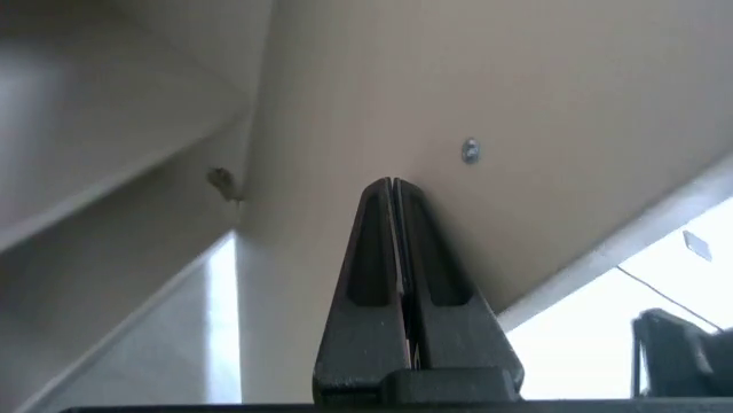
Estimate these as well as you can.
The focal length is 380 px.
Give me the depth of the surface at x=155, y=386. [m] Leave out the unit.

0.623

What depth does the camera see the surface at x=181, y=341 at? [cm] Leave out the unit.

67.8

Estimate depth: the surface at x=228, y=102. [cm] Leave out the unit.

47.4

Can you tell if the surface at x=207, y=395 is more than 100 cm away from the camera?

No.

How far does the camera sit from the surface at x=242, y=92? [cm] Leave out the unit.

48.7

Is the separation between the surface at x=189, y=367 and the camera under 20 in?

No.

